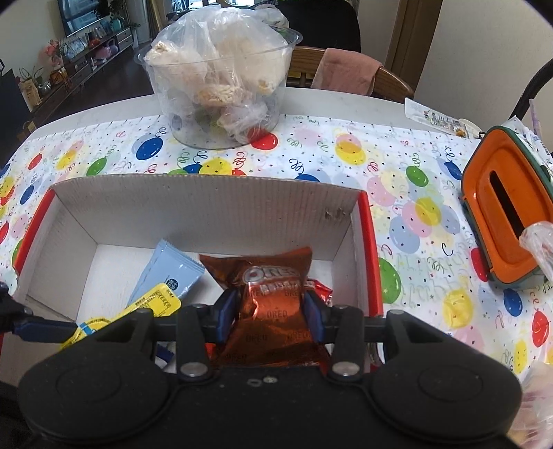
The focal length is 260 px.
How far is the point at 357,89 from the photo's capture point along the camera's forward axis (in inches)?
22.61

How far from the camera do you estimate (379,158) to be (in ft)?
1.16

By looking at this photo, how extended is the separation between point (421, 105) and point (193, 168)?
1.653 ft

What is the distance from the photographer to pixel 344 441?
0.04 m

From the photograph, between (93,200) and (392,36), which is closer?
(93,200)

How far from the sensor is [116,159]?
34.9cm

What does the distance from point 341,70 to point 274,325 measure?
67.2 cm

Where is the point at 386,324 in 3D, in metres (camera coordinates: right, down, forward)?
(0.043, 0.033, 0.086)

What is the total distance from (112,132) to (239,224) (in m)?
0.38

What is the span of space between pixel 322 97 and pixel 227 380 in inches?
20.06

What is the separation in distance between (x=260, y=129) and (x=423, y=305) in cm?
31.4

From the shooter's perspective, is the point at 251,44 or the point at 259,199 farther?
the point at 251,44

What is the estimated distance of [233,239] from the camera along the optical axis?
0.24 metres

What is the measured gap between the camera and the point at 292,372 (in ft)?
0.19

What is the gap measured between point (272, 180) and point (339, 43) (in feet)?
5.79

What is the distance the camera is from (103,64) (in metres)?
2.29

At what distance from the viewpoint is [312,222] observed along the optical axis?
0.679 feet

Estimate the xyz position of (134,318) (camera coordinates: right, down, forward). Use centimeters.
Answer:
(-4.9, 2.9, 7.9)

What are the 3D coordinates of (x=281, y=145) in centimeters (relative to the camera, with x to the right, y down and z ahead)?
(1.4, -13.2, 36.0)

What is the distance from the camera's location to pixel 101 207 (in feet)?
0.68

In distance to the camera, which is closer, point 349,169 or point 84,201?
point 84,201

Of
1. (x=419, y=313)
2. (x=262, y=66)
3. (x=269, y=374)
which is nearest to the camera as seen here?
(x=269, y=374)

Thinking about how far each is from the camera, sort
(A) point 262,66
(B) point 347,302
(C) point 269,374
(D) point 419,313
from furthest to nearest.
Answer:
(A) point 262,66 → (D) point 419,313 → (B) point 347,302 → (C) point 269,374
